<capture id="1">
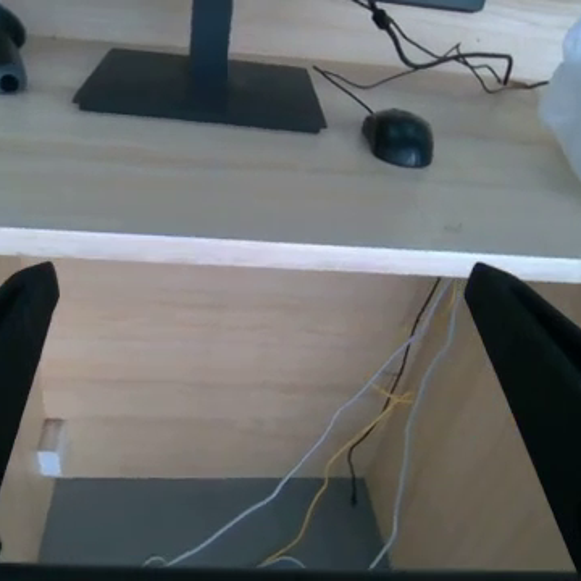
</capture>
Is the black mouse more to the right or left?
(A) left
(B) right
B

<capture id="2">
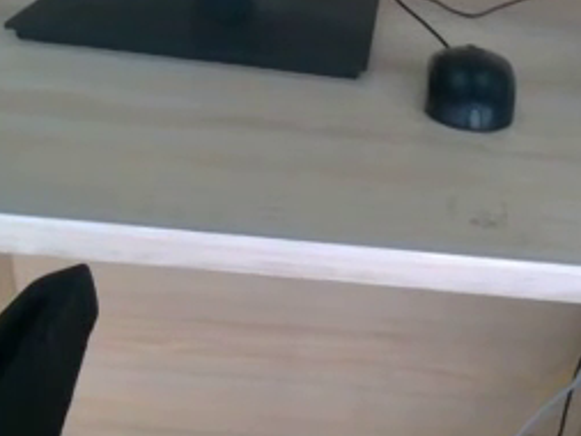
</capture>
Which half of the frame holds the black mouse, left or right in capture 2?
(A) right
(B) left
A

